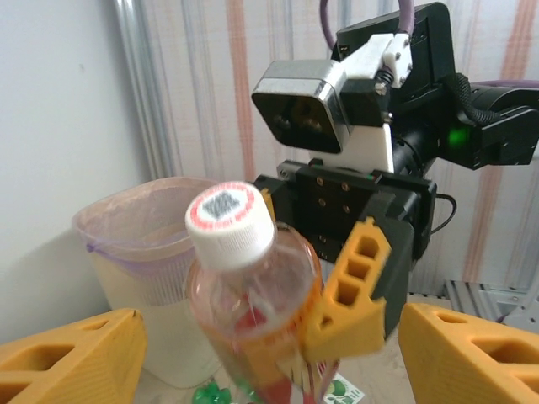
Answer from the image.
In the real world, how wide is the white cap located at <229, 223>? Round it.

3 centimetres

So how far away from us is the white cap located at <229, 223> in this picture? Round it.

11 centimetres

